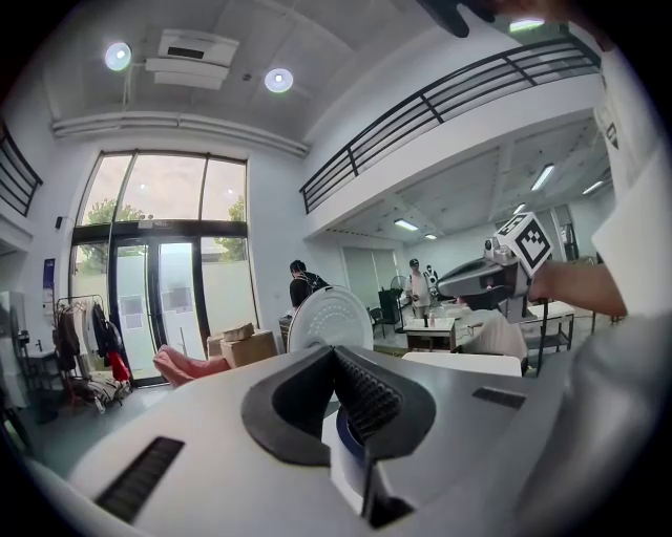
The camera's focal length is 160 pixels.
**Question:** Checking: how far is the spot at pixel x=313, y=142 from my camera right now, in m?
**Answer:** It's roughly 3.477m from the lens.

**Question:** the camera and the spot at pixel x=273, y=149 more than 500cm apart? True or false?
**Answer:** False.

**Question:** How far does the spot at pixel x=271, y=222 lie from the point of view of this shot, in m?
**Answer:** 3.141m.

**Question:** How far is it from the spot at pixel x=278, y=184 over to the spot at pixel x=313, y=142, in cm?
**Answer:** Just about 151.8cm.

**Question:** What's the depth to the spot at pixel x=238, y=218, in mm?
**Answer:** Roughly 2941mm from the viewpoint.

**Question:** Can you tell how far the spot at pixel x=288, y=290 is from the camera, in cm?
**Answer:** 308.6cm or so.

